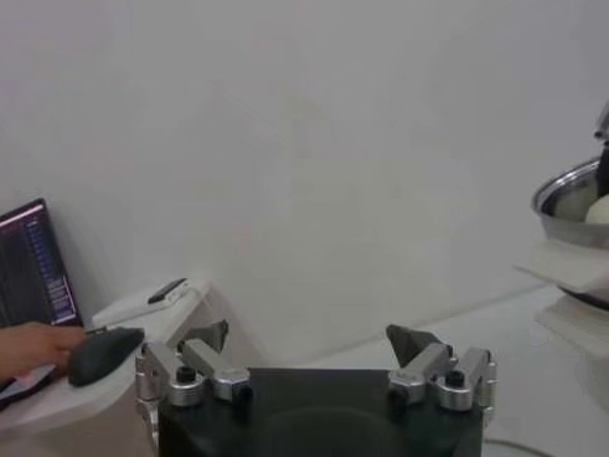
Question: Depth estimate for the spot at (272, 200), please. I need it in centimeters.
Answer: about 69.9 cm

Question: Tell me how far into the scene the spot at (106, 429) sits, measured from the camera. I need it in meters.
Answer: about 0.828 m

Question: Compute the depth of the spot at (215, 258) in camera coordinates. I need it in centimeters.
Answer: about 73.0 cm

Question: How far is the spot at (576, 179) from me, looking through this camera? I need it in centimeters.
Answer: about 45.0 cm

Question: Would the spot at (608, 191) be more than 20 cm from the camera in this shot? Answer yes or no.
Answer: yes

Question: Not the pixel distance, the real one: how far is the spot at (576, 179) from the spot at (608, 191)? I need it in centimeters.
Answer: about 10.4 cm

